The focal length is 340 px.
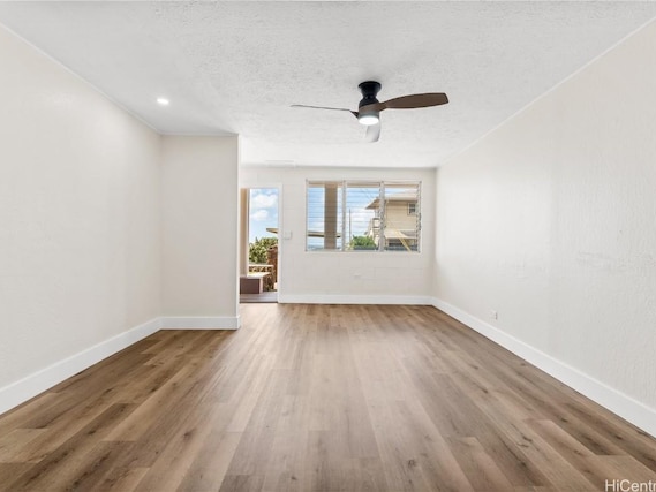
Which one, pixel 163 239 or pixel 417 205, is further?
pixel 417 205

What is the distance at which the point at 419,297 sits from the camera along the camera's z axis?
6321mm

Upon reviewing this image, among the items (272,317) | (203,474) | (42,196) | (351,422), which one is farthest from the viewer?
(272,317)

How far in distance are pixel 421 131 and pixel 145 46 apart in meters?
2.96

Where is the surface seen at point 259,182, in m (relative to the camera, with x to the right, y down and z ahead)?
(-1.26, -1.17, 6.33)

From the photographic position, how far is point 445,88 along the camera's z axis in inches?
117

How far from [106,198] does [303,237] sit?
3.56m

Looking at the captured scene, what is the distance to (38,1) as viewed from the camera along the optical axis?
78.2 inches

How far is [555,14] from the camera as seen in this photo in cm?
199

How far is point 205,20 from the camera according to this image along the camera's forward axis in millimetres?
2114

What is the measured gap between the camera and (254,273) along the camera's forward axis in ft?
27.5

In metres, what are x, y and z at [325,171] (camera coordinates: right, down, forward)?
(-0.04, -1.41, 6.41)

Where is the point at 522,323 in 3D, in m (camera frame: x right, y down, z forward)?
(1.92, 0.76, 3.35)

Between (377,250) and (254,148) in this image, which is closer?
(254,148)

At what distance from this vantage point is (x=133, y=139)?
3.70 m

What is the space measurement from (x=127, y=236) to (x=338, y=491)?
3236 mm

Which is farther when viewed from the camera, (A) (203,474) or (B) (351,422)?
(B) (351,422)

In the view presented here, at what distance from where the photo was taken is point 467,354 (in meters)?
3.40

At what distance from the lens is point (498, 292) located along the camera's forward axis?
3.86 m

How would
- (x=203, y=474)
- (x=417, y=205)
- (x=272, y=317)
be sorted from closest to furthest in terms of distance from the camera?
1. (x=203, y=474)
2. (x=272, y=317)
3. (x=417, y=205)

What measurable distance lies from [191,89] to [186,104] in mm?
367

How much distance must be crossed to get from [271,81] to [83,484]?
2.85 meters

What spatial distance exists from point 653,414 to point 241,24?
3385 millimetres
